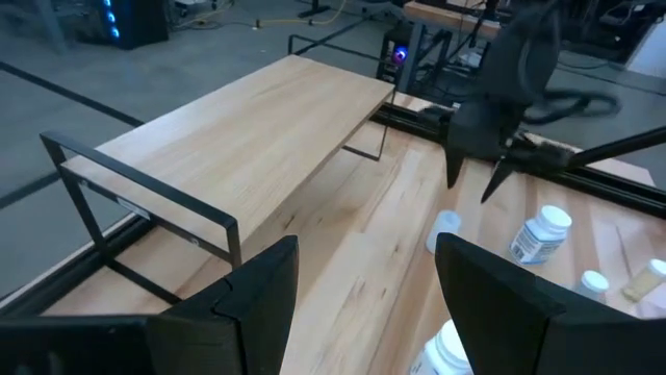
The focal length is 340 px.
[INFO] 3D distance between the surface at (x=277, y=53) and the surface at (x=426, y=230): 334.5 centimeters
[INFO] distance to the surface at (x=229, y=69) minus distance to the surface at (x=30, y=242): 158.0 centimeters
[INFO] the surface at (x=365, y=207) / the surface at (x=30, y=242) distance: 164.8 centimeters
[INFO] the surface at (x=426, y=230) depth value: 51.2 centimeters
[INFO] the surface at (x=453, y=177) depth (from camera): 46.2 centimeters
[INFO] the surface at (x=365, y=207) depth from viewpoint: 53.5 centimeters
